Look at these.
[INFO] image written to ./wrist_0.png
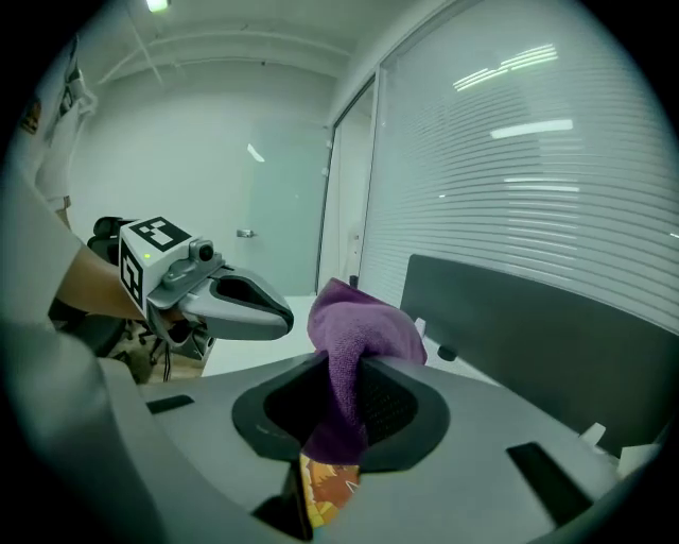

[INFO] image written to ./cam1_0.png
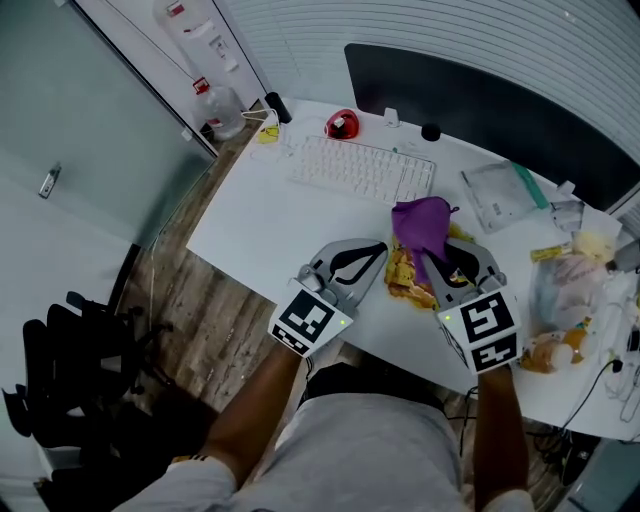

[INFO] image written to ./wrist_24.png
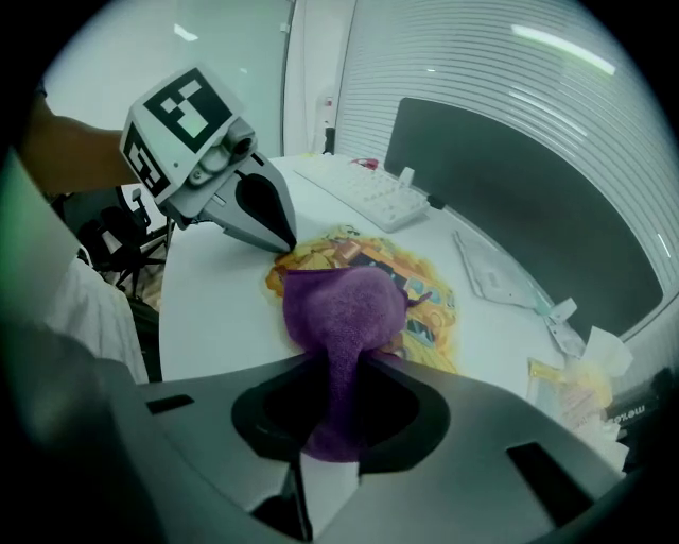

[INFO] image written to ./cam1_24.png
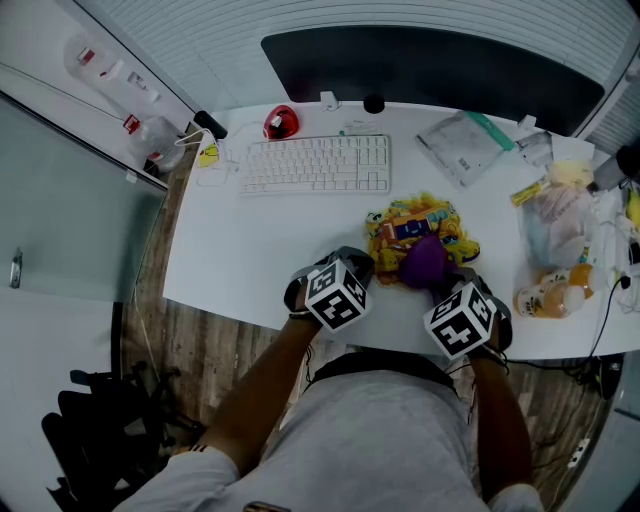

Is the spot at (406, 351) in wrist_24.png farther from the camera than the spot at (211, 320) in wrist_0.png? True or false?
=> true
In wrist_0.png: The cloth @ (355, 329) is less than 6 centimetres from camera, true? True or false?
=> false
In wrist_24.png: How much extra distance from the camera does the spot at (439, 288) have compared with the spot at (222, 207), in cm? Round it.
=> 7 centimetres
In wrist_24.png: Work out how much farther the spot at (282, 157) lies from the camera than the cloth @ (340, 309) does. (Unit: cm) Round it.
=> 40 centimetres
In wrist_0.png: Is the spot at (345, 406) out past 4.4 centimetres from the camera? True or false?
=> true
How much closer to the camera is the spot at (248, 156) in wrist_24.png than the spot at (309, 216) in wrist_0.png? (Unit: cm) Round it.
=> 151 centimetres
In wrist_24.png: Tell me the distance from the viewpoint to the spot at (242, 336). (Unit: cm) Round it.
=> 13 centimetres
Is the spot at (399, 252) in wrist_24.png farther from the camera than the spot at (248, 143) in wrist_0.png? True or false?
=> false
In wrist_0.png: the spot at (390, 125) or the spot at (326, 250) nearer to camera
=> the spot at (390, 125)
